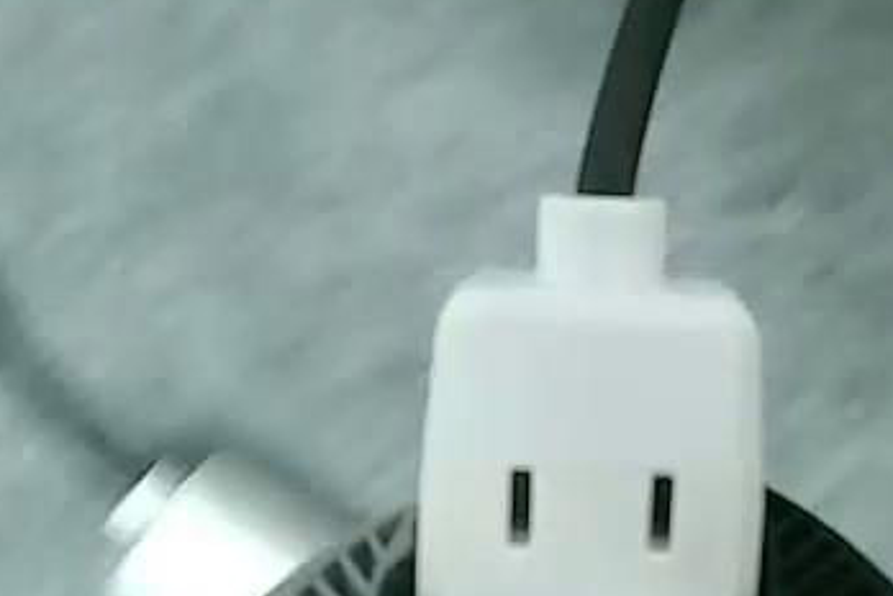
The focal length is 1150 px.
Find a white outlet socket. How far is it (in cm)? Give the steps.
Pixel: (586, 376)
Opposite edges: (420, 509), (761, 521)
Apparent size = sqrt((761 - 420)^2 + (521 - 509)^2) = 341 px
True size: about 3.2 cm
Distance = focal length * true size / apparent size = 1150 * 3.2 / 341 = 10.8 cm
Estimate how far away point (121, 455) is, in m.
0.248
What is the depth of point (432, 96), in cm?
21.6
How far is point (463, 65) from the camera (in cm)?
21.4
